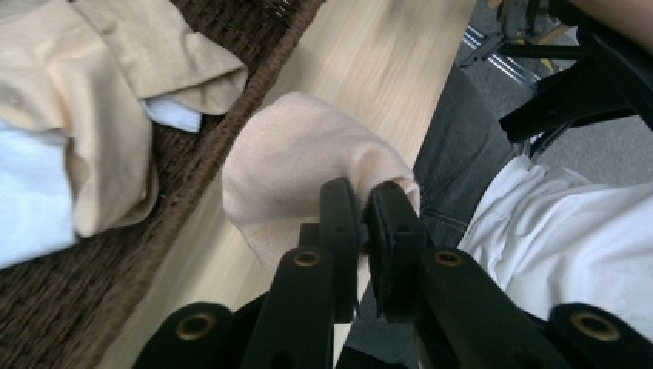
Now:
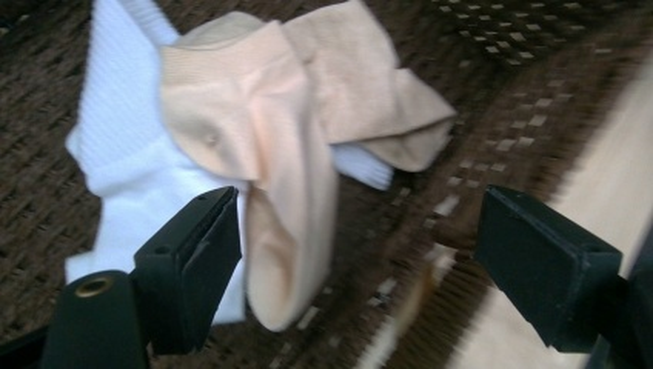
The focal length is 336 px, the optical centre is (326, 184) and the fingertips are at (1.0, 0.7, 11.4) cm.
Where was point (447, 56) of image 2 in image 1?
[245, 21]
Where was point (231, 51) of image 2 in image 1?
[21, 24]
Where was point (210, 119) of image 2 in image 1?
[6, 81]
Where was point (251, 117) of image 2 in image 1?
[50, 78]
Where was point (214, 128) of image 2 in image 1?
[13, 89]
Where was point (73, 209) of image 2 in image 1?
out of view
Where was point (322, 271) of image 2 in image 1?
[135, 194]
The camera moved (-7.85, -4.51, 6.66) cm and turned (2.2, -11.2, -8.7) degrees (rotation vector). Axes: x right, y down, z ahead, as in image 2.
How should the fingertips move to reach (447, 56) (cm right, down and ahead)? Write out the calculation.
Same point in image 1: (245, 21)
Lens distortion: small
With the camera's turn undone = (245, 21) rotated by (-2.2, 11.2, 8.7) degrees = (336, 35)
Shift in x = 336 - 447 = -111 px
Pixels from centre = 336 - 326 = 10 px
Depth = (focal length * move right - pixels from centre * move ahead) / shift = (336 * (-7.85) - 10 * 6.66) / (-111) = (-2637.6 - 66.6) / (-111) = -2704.2 / (-111) = 24.4 cm
Right of the camera ≈ 8.8 cm
Down from the camera ≈ -9.5 cm
From the fingertips = (right, down, depth) - fingertips = (8.8, -9.5, 24.4) - (1.0, 0.7, 11.4) = (7.8, -10.2, 13.0) cm
Between the fingers? no
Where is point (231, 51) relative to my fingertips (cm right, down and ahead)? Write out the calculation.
Same point in image 1: (21, 24)
Lens distortion: small
With the camera's turn undone = (21, 24) rotated by (-2.2, 11.2, 8.7) degrees = (149, 26)
Shift in x = 149 - 231 = -82 px
Pixels from centre = 149 - 326 = -177 px
Depth = (focal length * move right - pixels from centre * move ahead) / shift = (336 * (-7.85) - (-177) * 6.66) / (-82) = (-2637.6 - (-1178.82)) / (-82) = -1458.78 / (-82) = 17.8 cm
Right of the camera = (x - centre x) * depth / focal length = (231 - 326) * 17.8 / 336 = -5.0 cm
Down from the camera = (y - centre y) * depth / focal length = (51 - 184) * 17.8 / 336 = -7.0 cm
From the fingertips = (right, down, depth) - fingertips = (-5.0, -7.0, 17.8) - (1.0, 0.7, 11.4) = (-6.0, -7.7, 6.4) cm
Between the fingers? no
